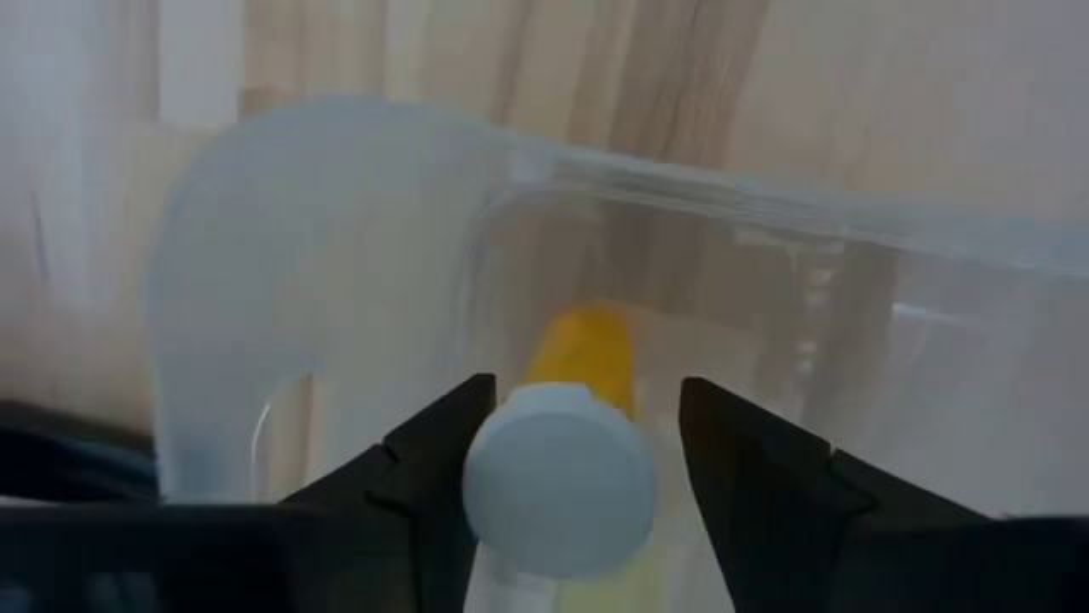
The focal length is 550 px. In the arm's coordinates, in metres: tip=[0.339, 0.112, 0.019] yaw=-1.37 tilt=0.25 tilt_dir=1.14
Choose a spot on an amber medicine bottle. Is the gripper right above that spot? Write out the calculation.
Amber medicine bottle: at (565, 469)
Where the gripper would land: (599, 408)
Offset right in the picture ≈ 0.001 m
Offset up in the picture ≈ 0.008 m, after correcting for the viewing angle (in raw pixels, the point is below the landing spot)
Picture right, in the arm's axes = (cos(yaw), sin(yaw)) = (cos(-1.37), sin(-1.37)) = (0.199, -0.980)
Picture up, in the arm's axes = (-sin(yaw), cos(yaw)) = (0.980, 0.199)
Move = offset right * picture right + offset up * picture up = 0.001 * (0.199, -0.980) + 0.008 * (0.980, 0.199) = (0.008, 0.001) m
New position = tip + move = (0.339, 0.112) + (0.008, 0.001) = (0.347, 0.113) m
Distance to move = sqrt(0.008^2 + 0.001^2) = 0.008 m
Lined up (within 0.02 m)? 0.008 < 0.02, so yes
